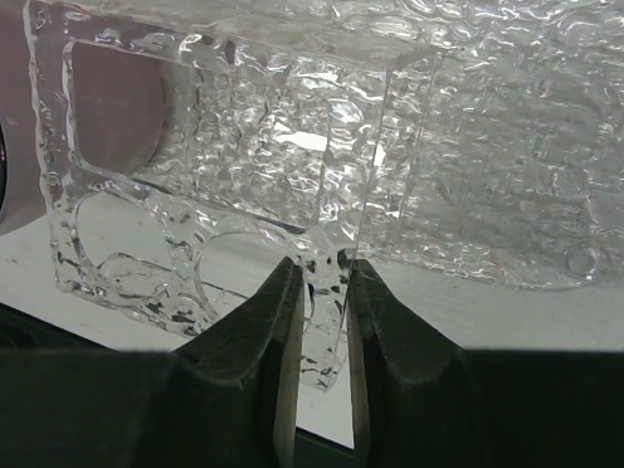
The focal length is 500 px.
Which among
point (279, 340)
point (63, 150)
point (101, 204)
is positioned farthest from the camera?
point (101, 204)

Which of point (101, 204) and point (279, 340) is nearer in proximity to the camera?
point (279, 340)

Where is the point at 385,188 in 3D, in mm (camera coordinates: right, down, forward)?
(30, -19, 202)

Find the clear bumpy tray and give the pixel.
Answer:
(464, 118)

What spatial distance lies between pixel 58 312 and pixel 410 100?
0.251 metres

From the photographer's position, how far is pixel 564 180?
0.577ft

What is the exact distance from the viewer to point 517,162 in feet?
0.589

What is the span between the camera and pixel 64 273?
0.169m

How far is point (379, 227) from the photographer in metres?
0.210

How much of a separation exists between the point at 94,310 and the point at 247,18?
0.197 meters

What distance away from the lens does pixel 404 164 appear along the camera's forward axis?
0.195m

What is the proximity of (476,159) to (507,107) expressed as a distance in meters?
0.022

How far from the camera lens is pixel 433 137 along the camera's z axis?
0.187 m

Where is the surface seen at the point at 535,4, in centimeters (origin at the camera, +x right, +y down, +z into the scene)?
(7.5, -7.7, 15.8)

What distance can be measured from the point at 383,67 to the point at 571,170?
0.103 m

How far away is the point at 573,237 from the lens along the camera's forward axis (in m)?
0.183

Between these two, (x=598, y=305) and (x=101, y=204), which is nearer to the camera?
(x=598, y=305)

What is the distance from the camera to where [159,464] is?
3.5 centimetres
